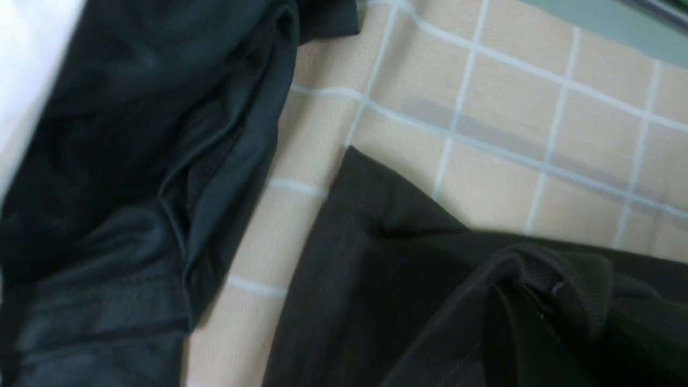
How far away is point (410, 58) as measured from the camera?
205mm

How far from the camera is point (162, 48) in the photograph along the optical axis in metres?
0.14

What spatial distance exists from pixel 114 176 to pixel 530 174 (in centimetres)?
16.9

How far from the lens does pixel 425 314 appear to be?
0.597 feet

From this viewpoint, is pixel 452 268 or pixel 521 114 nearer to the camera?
pixel 452 268

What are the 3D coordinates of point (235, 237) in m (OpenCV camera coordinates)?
(-0.041, 0.014, 0.181)

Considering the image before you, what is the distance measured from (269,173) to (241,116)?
27 millimetres

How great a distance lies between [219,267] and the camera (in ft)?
0.59

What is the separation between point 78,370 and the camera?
168 mm

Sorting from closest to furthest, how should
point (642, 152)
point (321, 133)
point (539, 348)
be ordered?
point (539, 348) → point (321, 133) → point (642, 152)

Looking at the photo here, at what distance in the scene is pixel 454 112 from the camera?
0.21 m

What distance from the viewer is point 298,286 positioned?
0.616 feet

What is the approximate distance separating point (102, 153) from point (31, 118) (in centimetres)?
3.2

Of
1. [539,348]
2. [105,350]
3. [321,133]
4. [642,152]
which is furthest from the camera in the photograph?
[642,152]

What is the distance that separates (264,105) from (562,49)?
5.54 inches

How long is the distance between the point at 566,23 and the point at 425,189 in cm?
10.2

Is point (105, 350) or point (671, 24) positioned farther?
point (671, 24)

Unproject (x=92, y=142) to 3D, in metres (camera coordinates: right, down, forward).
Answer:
(-0.077, -0.017, 0.148)

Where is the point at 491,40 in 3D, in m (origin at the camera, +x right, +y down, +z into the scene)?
(0.064, -0.070, 0.214)

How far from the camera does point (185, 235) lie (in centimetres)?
17.5

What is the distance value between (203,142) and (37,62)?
6.2 centimetres

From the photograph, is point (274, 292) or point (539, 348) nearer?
point (539, 348)

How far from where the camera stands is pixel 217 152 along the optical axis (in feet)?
0.58
